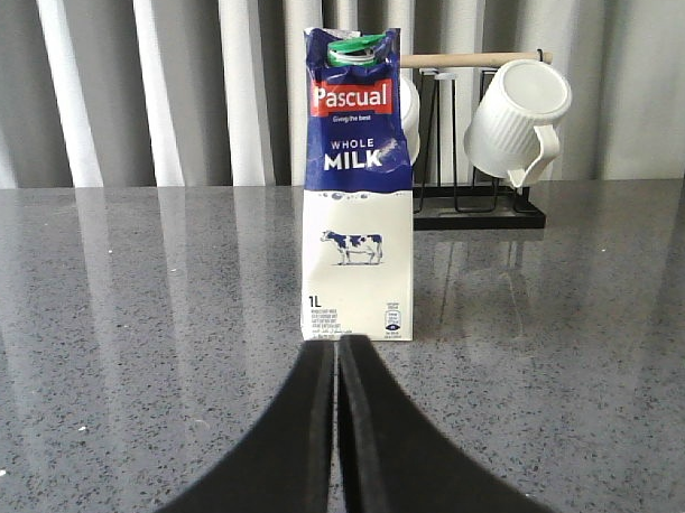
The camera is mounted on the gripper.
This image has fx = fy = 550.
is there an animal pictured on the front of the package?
Yes, there's a black-and-white cow on it.

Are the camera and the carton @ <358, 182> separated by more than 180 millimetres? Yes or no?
Yes.

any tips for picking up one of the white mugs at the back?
Grip it gently by the handle or body and ease it off the rack without knocking the rack over, since it may be breakable.

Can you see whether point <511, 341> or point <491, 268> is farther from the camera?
Point <491, 268>.

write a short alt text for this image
A gripper's dark fingers point toward a Pascual carton on a speckled gray countertop, with white mugs on a rack behind it.

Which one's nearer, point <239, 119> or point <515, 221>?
Point <515, 221>.

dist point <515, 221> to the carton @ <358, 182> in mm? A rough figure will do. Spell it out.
Three hundred nine millimetres.

